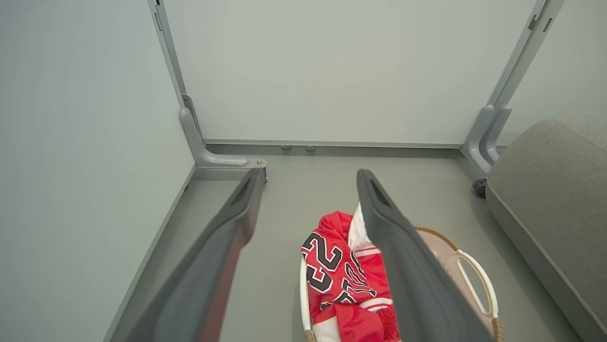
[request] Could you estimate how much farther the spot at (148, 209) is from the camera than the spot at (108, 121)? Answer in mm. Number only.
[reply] 120
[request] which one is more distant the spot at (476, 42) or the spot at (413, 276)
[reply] spot at (476, 42)
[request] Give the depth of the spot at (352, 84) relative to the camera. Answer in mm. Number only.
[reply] 733
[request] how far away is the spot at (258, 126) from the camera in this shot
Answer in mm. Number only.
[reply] 830
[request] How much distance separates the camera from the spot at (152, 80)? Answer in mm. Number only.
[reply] 511
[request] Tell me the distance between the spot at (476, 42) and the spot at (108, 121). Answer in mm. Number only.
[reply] 933
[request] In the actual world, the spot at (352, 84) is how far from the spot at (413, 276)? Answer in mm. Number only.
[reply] 753
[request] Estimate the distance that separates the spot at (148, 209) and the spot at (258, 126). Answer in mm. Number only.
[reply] 456
